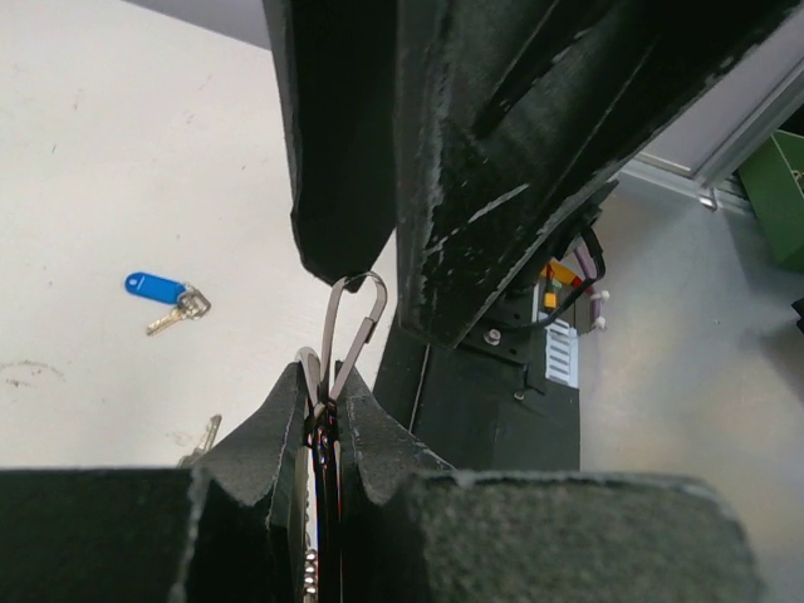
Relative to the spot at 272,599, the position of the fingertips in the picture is higher.
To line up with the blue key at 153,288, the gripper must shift left.
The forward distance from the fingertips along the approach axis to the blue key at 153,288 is 20.3 centimeters.
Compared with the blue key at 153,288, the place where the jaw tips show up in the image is lower.
